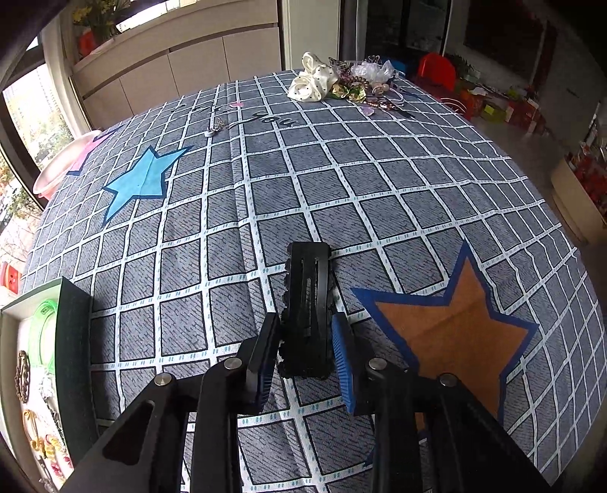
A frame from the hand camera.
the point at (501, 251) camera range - 0.151 metres.
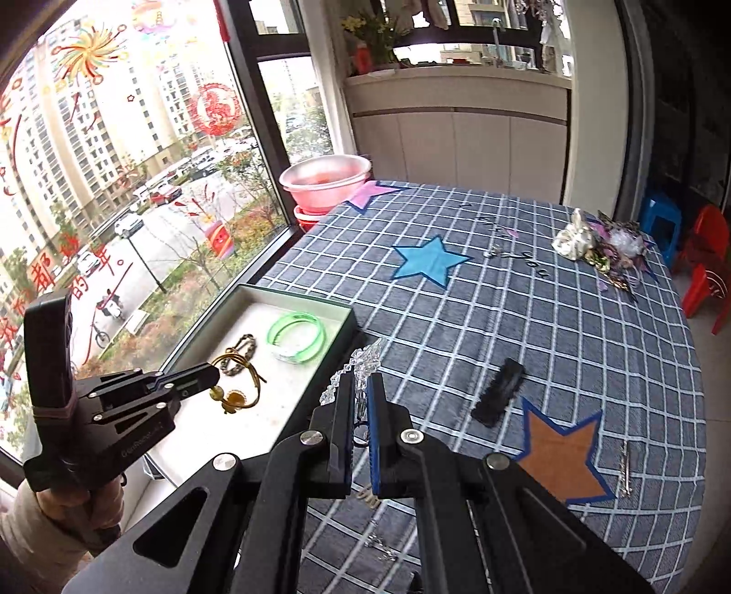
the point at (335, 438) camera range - 0.075 metres.
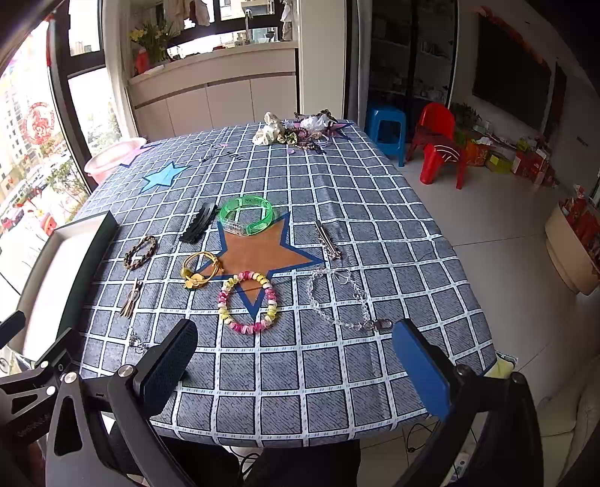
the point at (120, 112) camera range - 0.979 metres.
